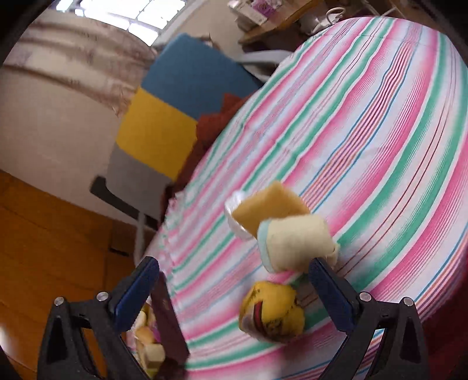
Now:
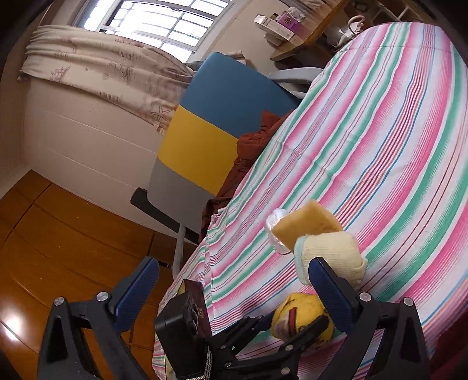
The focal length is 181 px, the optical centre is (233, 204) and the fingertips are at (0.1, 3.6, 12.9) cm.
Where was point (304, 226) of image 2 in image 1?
[267, 209]
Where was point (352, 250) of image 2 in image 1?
[322, 236]
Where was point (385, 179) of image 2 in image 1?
[356, 160]
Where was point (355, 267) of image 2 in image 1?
[328, 253]
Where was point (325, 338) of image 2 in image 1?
[298, 331]
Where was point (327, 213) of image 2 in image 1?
[293, 195]
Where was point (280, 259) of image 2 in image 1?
[242, 245]
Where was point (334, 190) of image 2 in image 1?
[299, 171]
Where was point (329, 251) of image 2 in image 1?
[297, 237]
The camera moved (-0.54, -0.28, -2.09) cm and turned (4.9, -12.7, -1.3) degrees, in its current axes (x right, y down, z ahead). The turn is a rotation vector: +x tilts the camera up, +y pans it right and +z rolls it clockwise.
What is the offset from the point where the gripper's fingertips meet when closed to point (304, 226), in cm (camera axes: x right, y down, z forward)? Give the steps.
Match in image 1: (267, 209)
Lens distortion: small
Without the rotation = (267, 209) rotated by (-4.9, 12.7, 1.3) degrees = (311, 227)
Disparity in x = 311 - 304 = 7 px, too small to triangulate
Estimated depth ≈ 19.2 cm
Right of the camera ≈ 8.1 cm
Down from the camera ≈ 2.4 cm
Offset = (right, down, depth) - fingertips = (8.1, 2.4, 19.2) - (0.1, 3.6, 12.9) = (8.0, -1.2, 6.3) cm
Between the fingers? no
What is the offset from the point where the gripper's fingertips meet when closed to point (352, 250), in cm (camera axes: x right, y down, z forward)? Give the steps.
Match in image 1: (322, 236)
Lens distortion: too large to triangulate
Estimated depth ≈ 13.4 cm
Right of the camera ≈ 10.8 cm
Down from the camera ≈ 4.1 cm
Offset = (right, down, depth) - fingertips = (10.8, 4.1, 13.4) - (0.1, 3.6, 12.9) = (10.7, 0.5, 0.5) cm
Between the fingers? no
